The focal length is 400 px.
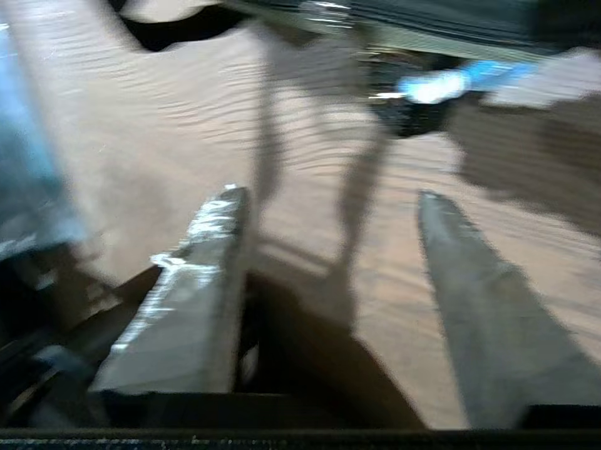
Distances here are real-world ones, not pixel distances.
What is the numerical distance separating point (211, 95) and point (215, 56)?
35 mm

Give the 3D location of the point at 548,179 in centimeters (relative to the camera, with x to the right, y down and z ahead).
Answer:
(16.5, -3.0, 26.8)

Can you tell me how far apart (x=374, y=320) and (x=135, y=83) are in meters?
0.339

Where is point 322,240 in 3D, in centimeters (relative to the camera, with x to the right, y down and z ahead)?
(2.1, 1.5, 39.0)

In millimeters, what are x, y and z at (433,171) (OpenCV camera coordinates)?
(99, -40, 304)

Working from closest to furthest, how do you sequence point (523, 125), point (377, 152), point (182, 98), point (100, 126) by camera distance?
1. point (523, 125)
2. point (377, 152)
3. point (182, 98)
4. point (100, 126)

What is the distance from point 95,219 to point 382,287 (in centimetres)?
42.7

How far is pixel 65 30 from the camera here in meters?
0.424

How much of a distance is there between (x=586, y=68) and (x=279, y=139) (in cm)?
22.2

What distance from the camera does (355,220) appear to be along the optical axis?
35.9 centimetres

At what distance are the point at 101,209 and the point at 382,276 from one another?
40.4 cm

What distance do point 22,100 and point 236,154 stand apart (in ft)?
0.961

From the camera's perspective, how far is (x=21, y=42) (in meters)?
0.456

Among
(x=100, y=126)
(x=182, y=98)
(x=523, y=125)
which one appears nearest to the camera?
(x=523, y=125)

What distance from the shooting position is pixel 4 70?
462mm

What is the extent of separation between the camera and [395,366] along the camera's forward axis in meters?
0.423

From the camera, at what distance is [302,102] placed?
12.92 inches

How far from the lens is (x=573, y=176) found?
0.260 metres

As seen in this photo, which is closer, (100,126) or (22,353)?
(22,353)

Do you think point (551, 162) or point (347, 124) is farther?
point (347, 124)

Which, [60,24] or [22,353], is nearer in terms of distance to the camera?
[22,353]

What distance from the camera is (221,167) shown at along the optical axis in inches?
16.05

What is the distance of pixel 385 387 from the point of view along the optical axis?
1.466 feet
